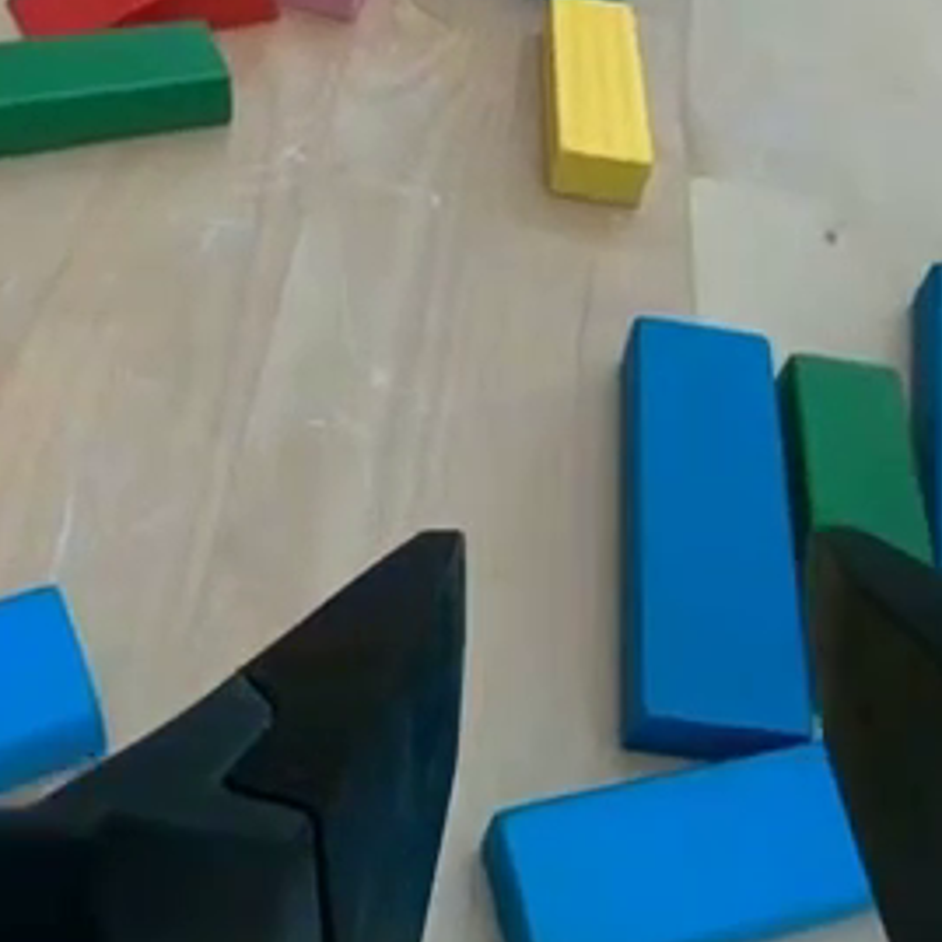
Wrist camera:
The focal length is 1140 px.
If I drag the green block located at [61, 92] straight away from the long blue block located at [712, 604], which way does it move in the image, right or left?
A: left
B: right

A

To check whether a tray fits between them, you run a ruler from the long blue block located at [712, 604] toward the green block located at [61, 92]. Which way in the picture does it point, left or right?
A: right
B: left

B

